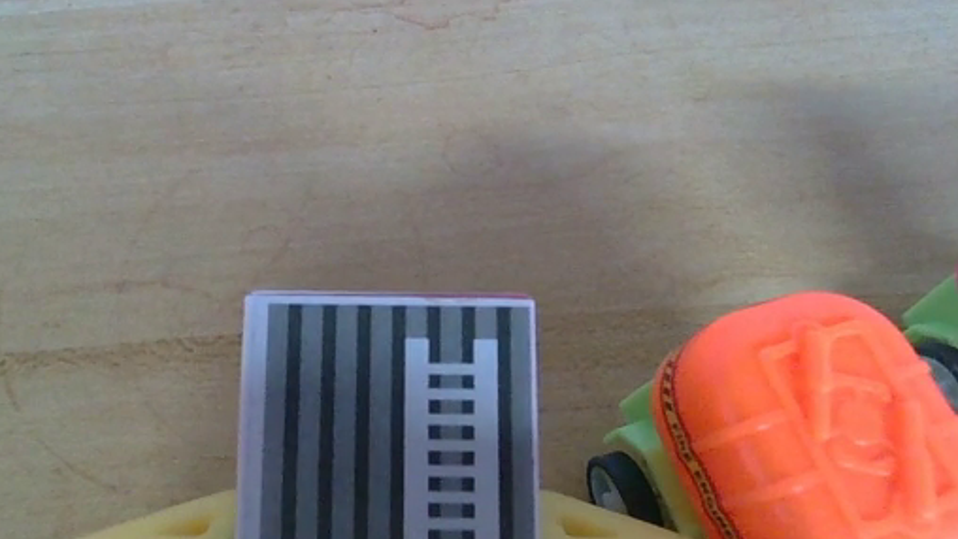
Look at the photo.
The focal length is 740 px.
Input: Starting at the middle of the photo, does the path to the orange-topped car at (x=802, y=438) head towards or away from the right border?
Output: Towards.
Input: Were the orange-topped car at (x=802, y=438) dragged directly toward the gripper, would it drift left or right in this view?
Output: Left.
